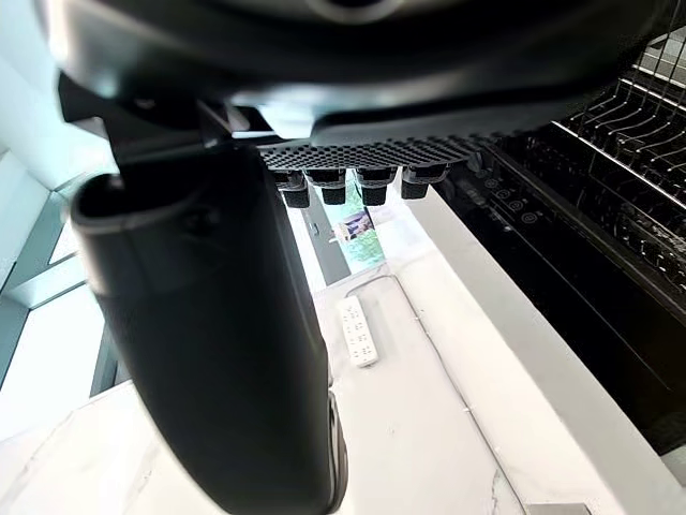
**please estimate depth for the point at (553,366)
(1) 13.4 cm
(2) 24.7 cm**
(2)

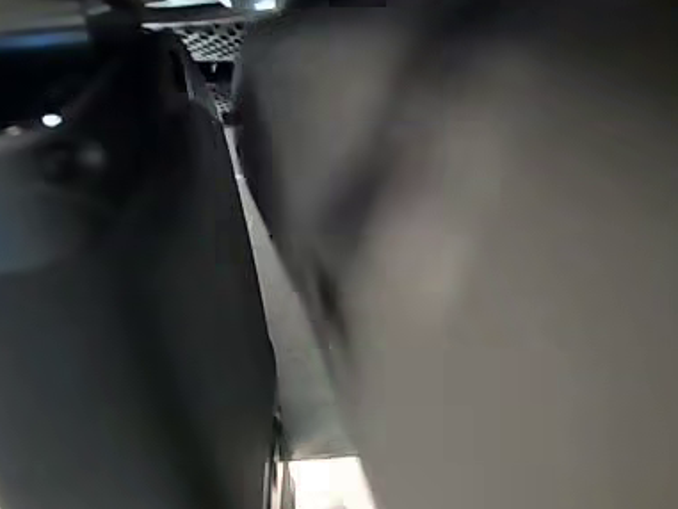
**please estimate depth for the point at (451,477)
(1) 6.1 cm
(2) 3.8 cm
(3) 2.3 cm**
(1)

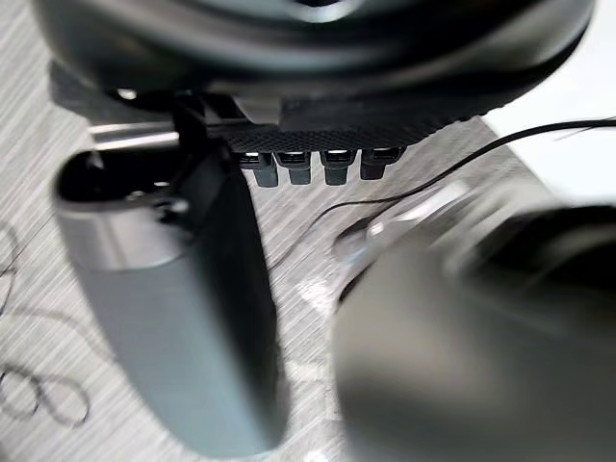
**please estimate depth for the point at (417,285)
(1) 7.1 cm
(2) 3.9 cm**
(1)

